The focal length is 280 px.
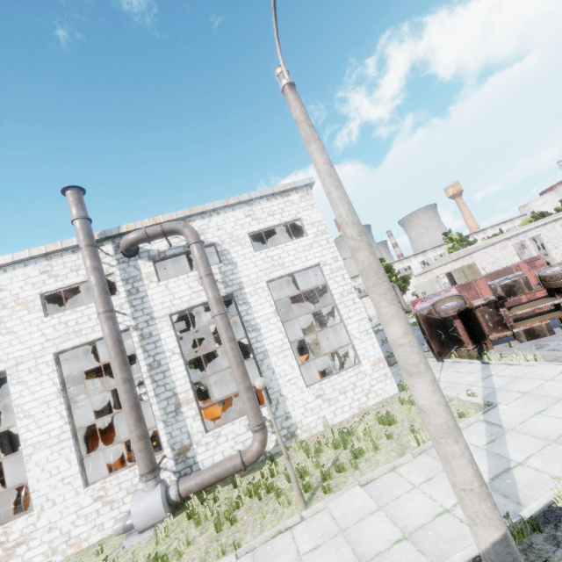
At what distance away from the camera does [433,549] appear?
4918 mm

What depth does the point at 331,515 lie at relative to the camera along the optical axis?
6.70 m

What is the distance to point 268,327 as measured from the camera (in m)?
12.7

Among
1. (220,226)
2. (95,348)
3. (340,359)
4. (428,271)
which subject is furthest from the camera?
(428,271)

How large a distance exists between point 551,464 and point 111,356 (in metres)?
12.6

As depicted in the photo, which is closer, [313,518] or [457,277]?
[313,518]

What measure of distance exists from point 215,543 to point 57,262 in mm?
11842

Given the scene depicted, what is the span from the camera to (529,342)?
42.0ft

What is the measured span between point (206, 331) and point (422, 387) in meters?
26.9

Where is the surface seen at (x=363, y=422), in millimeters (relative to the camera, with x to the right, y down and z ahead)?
(3059, 5228, 10359)

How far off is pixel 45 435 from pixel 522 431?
50.2 ft

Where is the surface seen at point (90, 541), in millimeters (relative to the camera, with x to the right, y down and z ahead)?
(-6717, 9157, 9883)

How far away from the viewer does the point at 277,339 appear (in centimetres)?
1261

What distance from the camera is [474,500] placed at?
382 centimetres

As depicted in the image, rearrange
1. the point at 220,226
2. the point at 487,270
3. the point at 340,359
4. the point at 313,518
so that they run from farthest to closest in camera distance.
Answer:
the point at 487,270, the point at 340,359, the point at 220,226, the point at 313,518

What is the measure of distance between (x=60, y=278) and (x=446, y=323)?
18.0 m

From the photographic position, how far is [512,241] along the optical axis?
25.0 m

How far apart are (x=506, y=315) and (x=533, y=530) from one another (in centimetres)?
1084

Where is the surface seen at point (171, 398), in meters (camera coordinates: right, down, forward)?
(-4.43, 4.75, 11.38)

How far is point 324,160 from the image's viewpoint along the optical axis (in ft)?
15.9

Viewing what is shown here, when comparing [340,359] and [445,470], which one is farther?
[340,359]

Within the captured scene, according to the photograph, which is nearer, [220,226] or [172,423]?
[172,423]

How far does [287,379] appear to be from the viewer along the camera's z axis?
12266 mm
